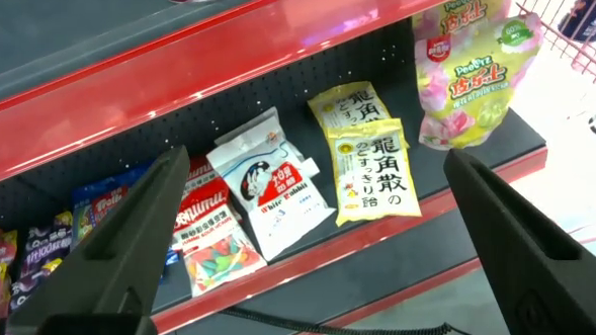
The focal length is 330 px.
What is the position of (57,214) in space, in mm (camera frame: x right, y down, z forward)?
(-473, 92, 650)

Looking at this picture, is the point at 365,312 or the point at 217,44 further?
the point at 365,312

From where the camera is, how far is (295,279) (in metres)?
0.894

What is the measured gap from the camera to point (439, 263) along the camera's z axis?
86.7 centimetres

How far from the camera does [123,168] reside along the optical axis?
2.129ft

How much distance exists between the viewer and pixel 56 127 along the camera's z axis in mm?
194

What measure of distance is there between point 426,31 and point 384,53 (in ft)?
0.335

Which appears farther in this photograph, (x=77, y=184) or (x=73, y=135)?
(x=77, y=184)

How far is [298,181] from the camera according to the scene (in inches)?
22.04

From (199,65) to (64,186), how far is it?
589mm

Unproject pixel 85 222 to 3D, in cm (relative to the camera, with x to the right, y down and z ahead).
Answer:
(-38.2, 9.9, 59.5)

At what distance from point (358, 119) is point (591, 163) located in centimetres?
86.3

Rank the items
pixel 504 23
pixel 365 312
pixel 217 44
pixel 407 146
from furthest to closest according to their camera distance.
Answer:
1. pixel 365 312
2. pixel 407 146
3. pixel 504 23
4. pixel 217 44

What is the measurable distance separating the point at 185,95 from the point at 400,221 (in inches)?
16.99

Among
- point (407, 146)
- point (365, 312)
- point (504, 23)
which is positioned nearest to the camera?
point (504, 23)

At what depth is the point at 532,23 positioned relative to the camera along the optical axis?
0.463 m

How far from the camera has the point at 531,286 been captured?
8.4 cm

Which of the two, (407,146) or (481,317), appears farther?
(481,317)

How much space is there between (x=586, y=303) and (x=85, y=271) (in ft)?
0.354

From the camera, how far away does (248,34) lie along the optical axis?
7.83 inches

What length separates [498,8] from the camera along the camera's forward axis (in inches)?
22.44

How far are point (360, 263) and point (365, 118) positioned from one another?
1.447ft

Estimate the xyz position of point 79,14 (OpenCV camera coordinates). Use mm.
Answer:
(-141, -99, 217)
